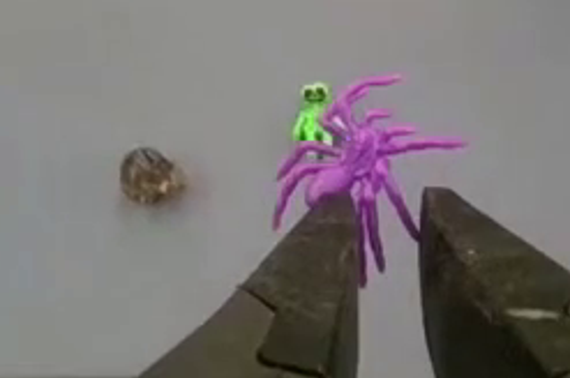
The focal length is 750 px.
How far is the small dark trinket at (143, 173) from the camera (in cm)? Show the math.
True size ≈ 2.3 cm
Opposite edges: (125, 155), (169, 199)
Size in pixels = √((169 − 125)² + (199 − 155)²) = 62 px
Distance from the camera = focal length × true size / size in pixels = 750 × 2.3 / 62 = 27.8 cm
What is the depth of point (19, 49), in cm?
34.1
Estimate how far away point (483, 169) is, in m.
0.283
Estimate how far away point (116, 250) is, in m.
0.271
